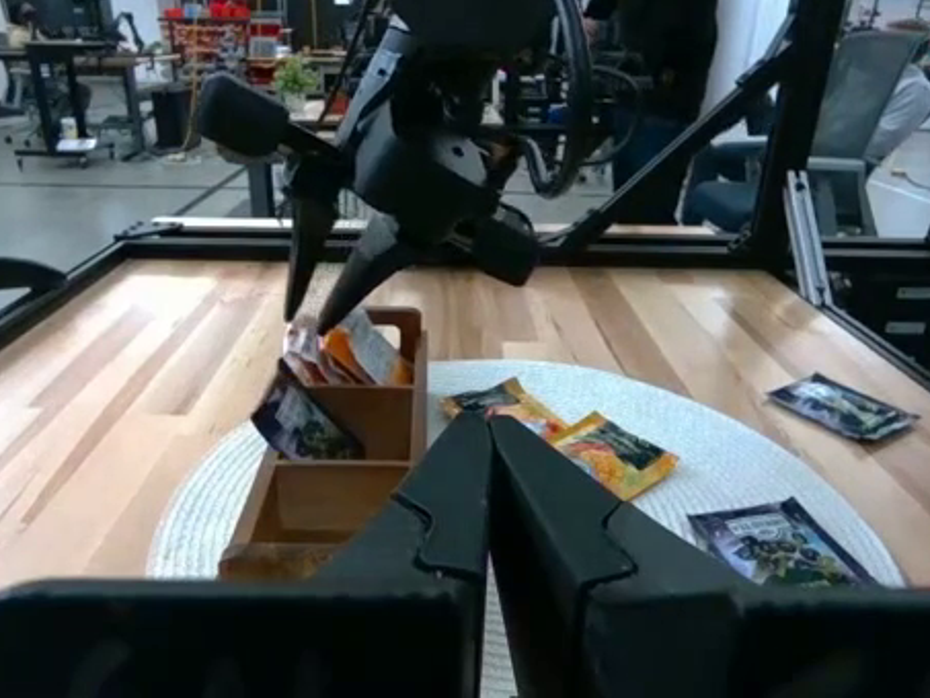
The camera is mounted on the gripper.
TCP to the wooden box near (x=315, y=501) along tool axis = 0.171 meters
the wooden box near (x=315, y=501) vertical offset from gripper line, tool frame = 0.126 meters down
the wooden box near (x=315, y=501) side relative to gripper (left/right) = left
